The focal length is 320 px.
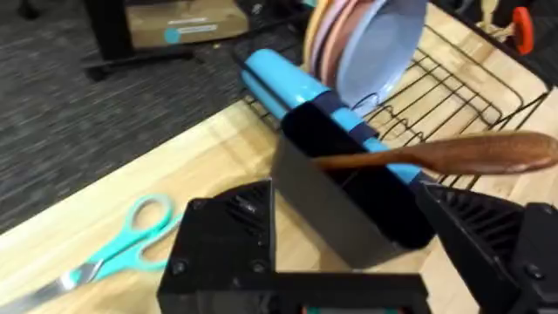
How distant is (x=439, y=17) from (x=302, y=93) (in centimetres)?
53.1

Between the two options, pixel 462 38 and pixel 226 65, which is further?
pixel 226 65

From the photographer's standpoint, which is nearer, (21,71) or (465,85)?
(465,85)

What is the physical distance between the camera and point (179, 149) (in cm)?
38.9

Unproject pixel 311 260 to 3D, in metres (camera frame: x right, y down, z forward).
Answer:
(0.039, 0.111, 0.351)

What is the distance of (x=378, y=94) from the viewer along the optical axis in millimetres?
469

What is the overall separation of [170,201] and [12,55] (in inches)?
65.51

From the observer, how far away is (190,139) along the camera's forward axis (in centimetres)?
40.0

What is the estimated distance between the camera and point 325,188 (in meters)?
0.26

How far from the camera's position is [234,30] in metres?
1.80

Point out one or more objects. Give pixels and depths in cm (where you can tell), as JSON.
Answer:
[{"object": "black holder", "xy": [349, 196]}, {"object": "reddish-brown wooden spoon", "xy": [453, 155], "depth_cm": 21.4}]

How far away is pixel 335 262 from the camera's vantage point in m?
0.35

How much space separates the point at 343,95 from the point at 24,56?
5.610ft

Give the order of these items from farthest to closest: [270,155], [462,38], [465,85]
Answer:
[462,38] → [465,85] → [270,155]

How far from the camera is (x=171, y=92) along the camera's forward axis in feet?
5.09

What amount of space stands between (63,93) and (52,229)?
1.38m

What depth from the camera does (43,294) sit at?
0.28 meters

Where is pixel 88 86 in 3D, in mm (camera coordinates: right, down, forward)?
(-869, -340, 1468)
